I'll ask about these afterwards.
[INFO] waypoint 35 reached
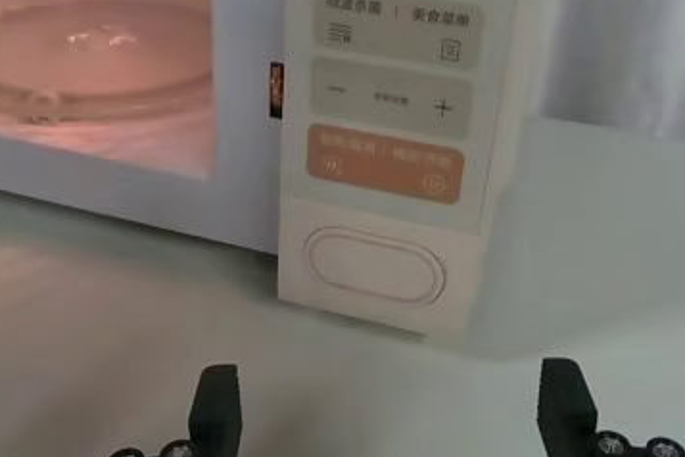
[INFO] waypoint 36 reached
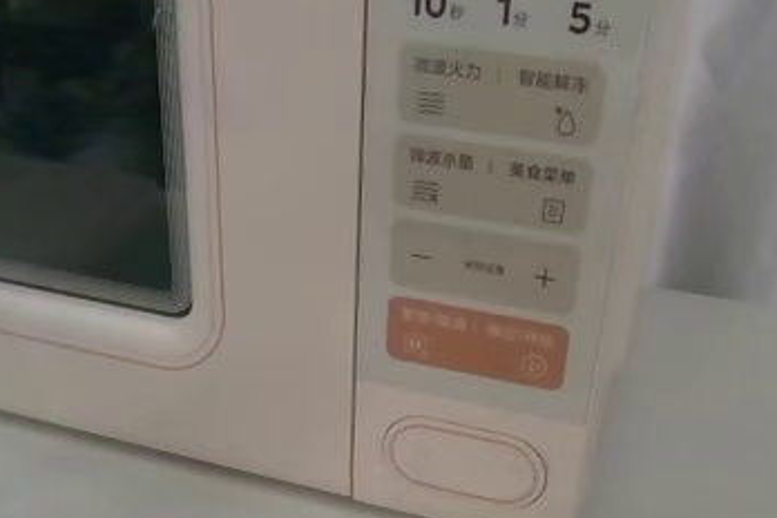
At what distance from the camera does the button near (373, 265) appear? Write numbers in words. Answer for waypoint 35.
Thirty centimetres
